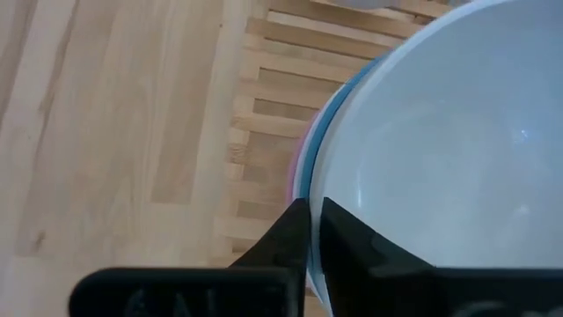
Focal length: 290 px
Report the depth value at pixel 260,139. 0.221 m
How far into the scene is pixel 119,183, counting from the camera? 0.354 m
Is it pixel 302,87 or pixel 342,195 that's closer to the camera? pixel 342,195
Find how much deeper pixel 129,220 is than pixel 280,78 in this image. 0.119 m
Is pixel 309,54 more than 0.5 m from where the picture was taken? no
